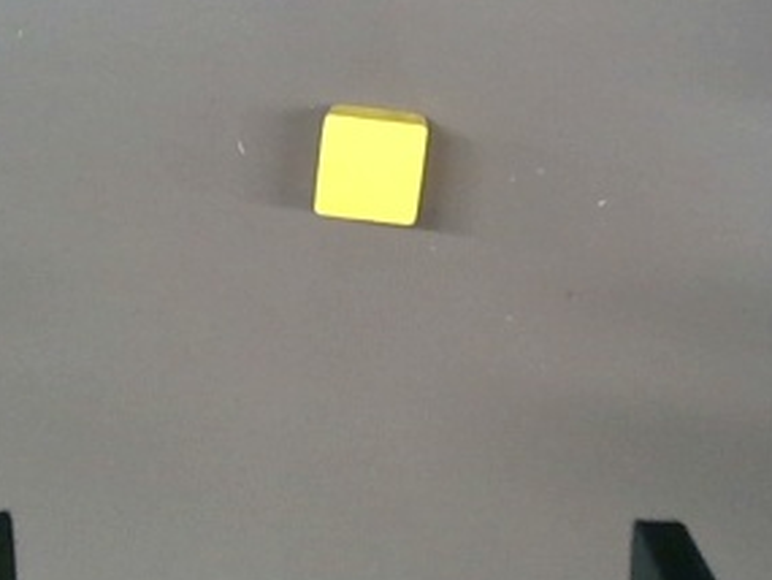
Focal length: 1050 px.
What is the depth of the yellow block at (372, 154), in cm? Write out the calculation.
Physical size ≈ 5.6 cm
Opposite edges: (364, 221), (378, 108)
Size in the image = √((378 - 364)² + (221 - 108)²) = 114 px
Depth = focal length · physical size / size in the image = 1050 · 5.6 / 114 = 51.6 cm
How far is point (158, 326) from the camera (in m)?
0.575
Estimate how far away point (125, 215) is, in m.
0.566
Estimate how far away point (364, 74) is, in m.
0.550
